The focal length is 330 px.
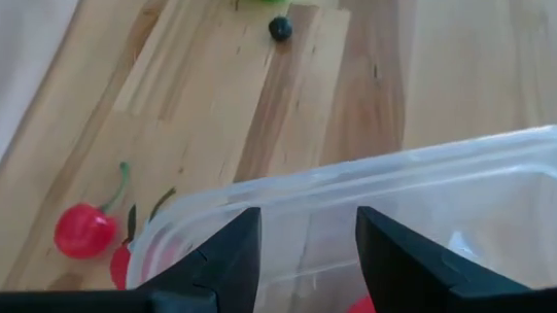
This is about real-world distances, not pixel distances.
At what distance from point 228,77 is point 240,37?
3.4 cm

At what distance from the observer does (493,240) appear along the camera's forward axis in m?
0.165

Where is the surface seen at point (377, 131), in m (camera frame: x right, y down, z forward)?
(0.057, -0.015, 0.193)

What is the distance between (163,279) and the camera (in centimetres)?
6.1

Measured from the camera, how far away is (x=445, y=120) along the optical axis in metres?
0.195

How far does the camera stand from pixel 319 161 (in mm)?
186

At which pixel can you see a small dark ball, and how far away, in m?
(280, 28), 0.218 m

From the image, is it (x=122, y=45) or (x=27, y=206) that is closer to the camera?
(x=27, y=206)

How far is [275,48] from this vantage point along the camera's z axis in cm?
22.2

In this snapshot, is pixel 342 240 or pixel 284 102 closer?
pixel 342 240

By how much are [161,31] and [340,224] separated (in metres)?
0.176

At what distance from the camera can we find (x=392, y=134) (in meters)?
0.192

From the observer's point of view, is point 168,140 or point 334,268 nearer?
point 334,268

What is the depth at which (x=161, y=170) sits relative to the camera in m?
0.187

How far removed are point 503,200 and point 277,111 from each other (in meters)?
0.130

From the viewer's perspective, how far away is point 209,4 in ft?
0.793

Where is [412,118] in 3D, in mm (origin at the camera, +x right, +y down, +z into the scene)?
(79, -22, 197)

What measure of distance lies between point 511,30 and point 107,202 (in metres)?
0.276
